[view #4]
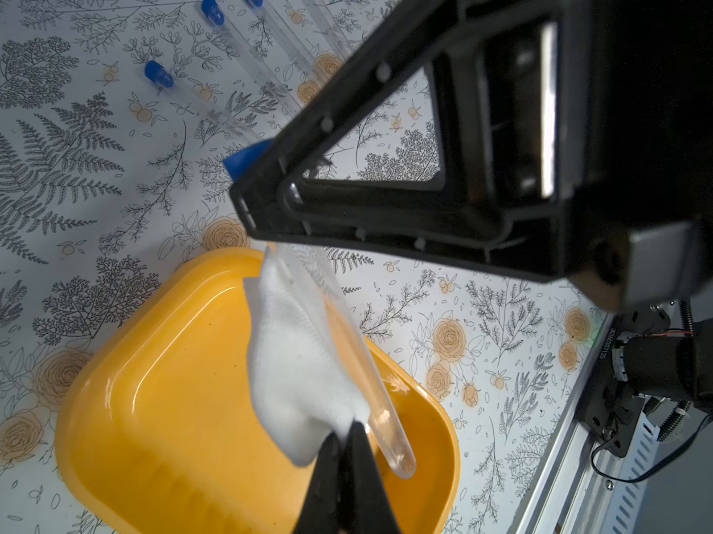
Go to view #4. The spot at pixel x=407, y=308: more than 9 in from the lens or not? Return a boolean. True
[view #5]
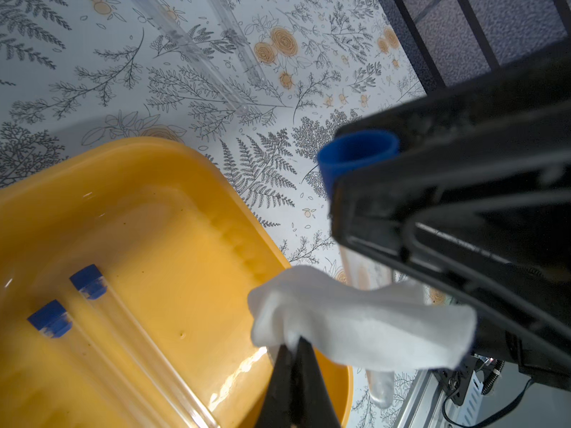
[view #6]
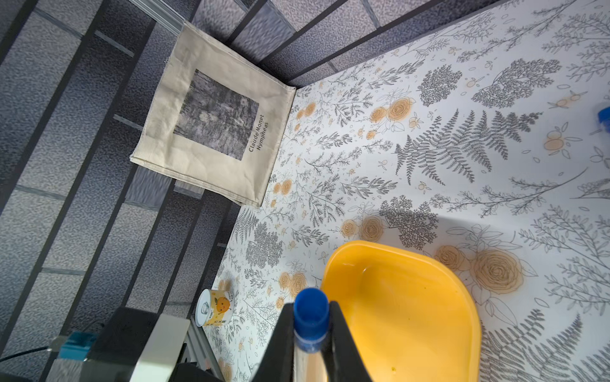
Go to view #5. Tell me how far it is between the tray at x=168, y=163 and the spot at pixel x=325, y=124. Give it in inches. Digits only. 8.6
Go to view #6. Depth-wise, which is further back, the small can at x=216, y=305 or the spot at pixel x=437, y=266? small can at x=216, y=305
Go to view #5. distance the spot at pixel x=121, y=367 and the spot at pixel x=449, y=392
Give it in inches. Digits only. 15.6
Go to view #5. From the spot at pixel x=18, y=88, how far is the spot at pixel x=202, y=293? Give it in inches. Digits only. 7.8
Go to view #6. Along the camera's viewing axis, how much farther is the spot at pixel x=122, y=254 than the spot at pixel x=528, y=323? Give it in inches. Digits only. 14.3
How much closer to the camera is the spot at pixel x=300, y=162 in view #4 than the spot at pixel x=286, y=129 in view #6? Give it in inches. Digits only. 21.5
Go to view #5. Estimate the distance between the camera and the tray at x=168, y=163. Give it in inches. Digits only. 6.8
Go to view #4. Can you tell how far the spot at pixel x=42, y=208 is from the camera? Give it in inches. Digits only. 8.7
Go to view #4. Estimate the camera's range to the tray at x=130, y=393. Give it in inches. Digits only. 8.5
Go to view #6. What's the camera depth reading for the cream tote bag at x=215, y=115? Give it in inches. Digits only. 21.3
